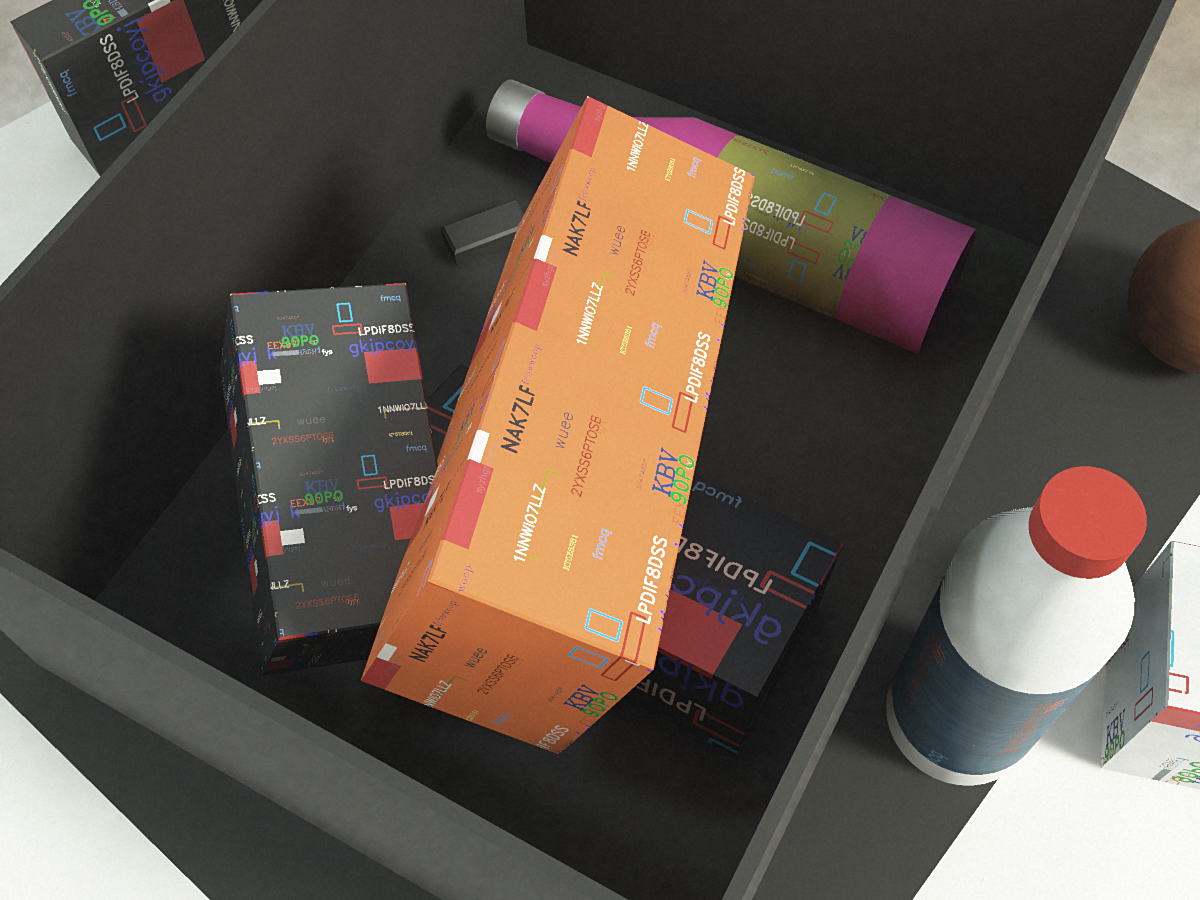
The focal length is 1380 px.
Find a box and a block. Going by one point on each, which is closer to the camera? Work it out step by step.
Box: at (324, 462), depth ≈ 45.8 cm
Block: at (482, 232), depth ≈ 65.7 cm
Compare the depths: 45.8 < 65.7
Closer: box
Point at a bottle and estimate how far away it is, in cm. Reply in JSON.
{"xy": [797, 224], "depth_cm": 60.1}
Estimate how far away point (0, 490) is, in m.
0.492
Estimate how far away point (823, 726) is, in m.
0.377
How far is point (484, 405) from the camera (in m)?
0.410
